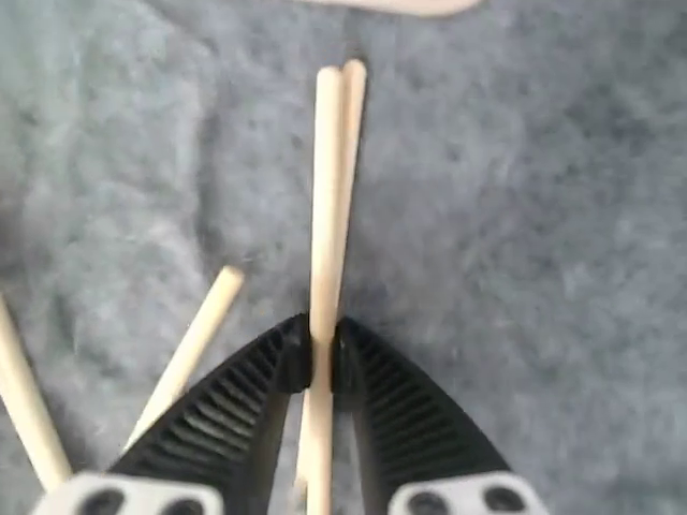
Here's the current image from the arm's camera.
<question>How far from the camera would you say the spot at pixel (382, 385) is?
A: 0.01 metres
B: 0.05 metres
C: 0.02 metres
D: 0.10 metres</question>
<answer>D</answer>
<question>Please tell me whether the spot at pixel (196, 49) or the spot at pixel (165, 441) is farther from the camera.
A: the spot at pixel (196, 49)
B: the spot at pixel (165, 441)</question>
<answer>A</answer>
<question>If I'm looking through this camera, how far away is the spot at pixel (159, 352)?
A: 0.18 metres
B: 0.12 metres</question>
<answer>B</answer>
